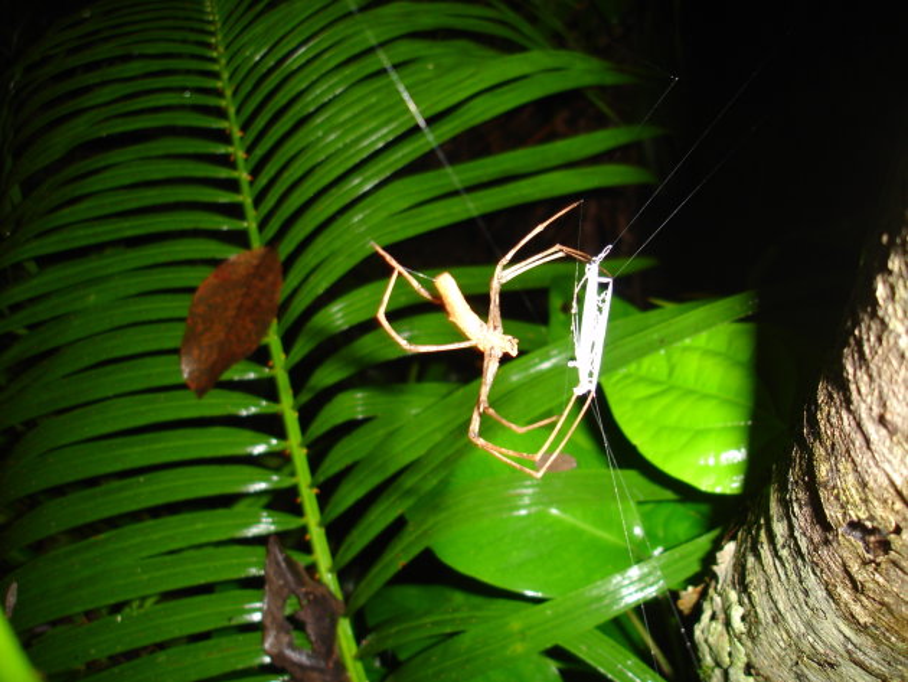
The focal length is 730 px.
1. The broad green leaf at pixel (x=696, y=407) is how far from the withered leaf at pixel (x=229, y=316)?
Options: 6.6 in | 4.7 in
4.7 in
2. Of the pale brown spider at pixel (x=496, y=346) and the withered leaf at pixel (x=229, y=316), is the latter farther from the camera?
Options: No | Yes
Yes
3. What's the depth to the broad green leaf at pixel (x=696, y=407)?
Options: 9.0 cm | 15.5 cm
15.5 cm
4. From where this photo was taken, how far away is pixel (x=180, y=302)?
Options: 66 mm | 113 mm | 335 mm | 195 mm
195 mm
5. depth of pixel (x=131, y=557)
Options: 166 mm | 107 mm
166 mm
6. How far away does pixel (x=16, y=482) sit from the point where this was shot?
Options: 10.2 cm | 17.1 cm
17.1 cm
